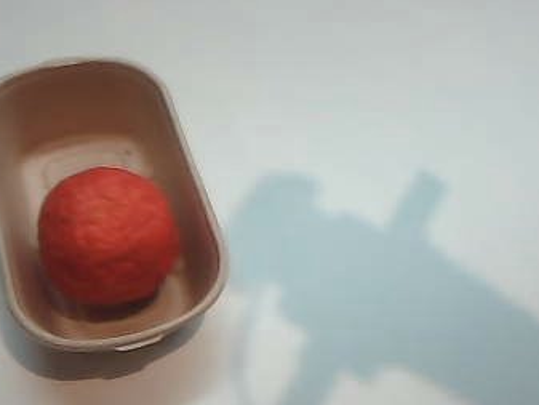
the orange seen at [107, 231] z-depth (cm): 36.4
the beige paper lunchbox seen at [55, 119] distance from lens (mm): 458
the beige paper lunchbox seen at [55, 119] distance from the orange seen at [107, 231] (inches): 5.2
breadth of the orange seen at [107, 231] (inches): 2.8
